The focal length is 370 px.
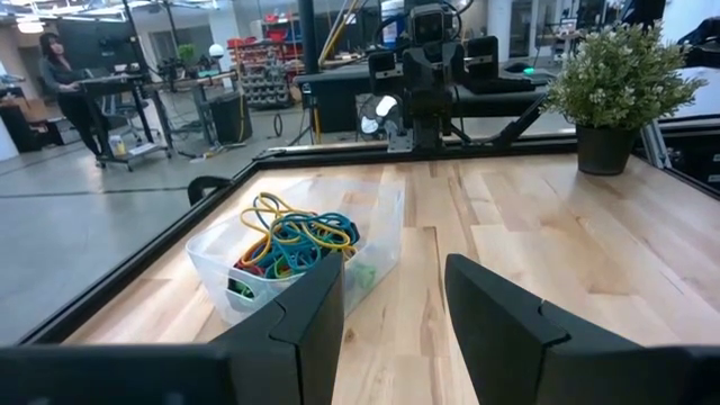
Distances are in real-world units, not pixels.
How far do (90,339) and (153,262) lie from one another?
98 millimetres

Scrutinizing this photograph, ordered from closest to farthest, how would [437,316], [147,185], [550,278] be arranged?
1. [437,316]
2. [550,278]
3. [147,185]

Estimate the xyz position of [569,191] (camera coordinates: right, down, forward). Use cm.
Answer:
(23.6, -1.6, 41.3)

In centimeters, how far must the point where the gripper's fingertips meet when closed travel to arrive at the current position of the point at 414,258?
22.5

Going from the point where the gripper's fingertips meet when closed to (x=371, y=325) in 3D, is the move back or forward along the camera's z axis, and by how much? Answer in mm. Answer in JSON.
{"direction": "forward", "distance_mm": 159}

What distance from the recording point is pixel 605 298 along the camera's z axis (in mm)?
273

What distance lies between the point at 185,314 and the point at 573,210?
15.09 inches

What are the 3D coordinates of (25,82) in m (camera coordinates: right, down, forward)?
(-3.141, -1.147, 3.353)

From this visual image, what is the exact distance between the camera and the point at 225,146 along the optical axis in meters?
3.137

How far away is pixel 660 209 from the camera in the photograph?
0.364 m

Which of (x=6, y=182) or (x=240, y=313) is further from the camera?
(x=6, y=182)

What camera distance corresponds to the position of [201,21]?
11.238 ft

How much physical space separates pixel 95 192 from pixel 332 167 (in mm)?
2729

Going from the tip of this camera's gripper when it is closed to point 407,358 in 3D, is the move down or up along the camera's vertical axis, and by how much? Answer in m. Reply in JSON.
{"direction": "down", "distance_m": 0.082}

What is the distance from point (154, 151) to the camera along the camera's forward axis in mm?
3205

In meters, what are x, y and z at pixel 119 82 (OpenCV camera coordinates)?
(-2.130, -1.080, 3.154)

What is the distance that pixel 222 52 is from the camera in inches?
140.43

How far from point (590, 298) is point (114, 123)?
157.30 inches

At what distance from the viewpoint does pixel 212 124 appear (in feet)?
11.249

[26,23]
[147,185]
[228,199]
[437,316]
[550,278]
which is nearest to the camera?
[437,316]

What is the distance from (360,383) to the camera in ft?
0.754

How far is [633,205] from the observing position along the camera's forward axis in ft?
1.227

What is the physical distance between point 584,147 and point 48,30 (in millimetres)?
3869

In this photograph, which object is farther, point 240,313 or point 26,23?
point 26,23

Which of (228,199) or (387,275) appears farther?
(228,199)

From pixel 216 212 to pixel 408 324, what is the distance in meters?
0.328

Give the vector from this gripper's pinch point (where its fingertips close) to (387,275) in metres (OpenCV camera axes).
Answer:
(0.011, 0.040, 0.204)
